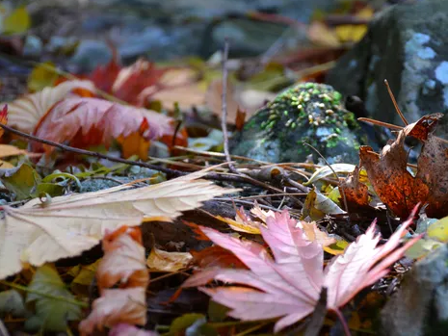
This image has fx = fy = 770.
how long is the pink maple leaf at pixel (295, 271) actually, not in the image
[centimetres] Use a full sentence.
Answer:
Measured along its longest side, the pink maple leaf at pixel (295, 271) is about 9.6 cm.
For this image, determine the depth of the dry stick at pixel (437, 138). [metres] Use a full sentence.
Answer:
The z-distance from the camera to the dry stick at pixel (437, 138) is 0.351 m.
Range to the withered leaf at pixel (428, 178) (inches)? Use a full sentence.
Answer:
The camera is separated from the withered leaf at pixel (428, 178) by 14.0 in.
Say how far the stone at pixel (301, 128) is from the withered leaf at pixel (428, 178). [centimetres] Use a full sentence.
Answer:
distance from the stone at pixel (301, 128) to the withered leaf at pixel (428, 178) is roughly 11.1 cm
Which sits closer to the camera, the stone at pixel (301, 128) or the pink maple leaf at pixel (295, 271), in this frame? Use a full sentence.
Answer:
Looking at the stone at pixel (301, 128) and the pink maple leaf at pixel (295, 271), what sits nearer the lens is the pink maple leaf.
